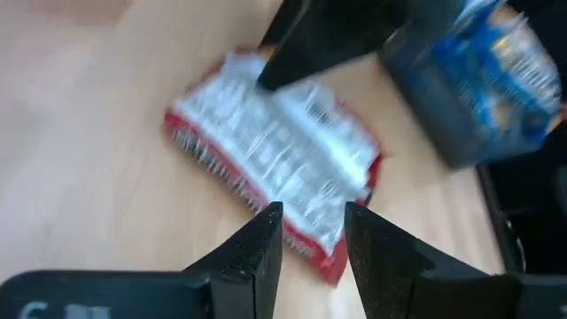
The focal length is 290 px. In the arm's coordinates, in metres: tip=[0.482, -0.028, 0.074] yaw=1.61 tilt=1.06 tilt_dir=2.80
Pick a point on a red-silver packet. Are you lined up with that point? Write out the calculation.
Red-silver packet: at (290, 150)
Spot straight below the gripper: (234, 257)
Gap right in the picture ~ 0.018 m
Gap up in the picture ~ 0.062 m
Picture right, in the arm's axes = (cos(yaw), sin(yaw)) = (cos(1.61), sin(1.61)) = (-0.039, 0.999)
Picture up, in the arm's axes = (-sin(yaw), cos(yaw)) = (-0.999, -0.039)
Move = gap right * picture right + gap up * picture up = 0.018 * (-0.039, 0.999) + 0.062 * (-0.999, -0.039) = (-0.063, 0.016) m
Goal = tip + move = (0.482, -0.028) + (-0.063, 0.016) = (0.419, -0.012) m
Length of the move = sqrt((-0.063)**2 + 0.016**2) = 0.065 m
Lined up (within 0.02 m)? 0.065 >= 0.02, so no
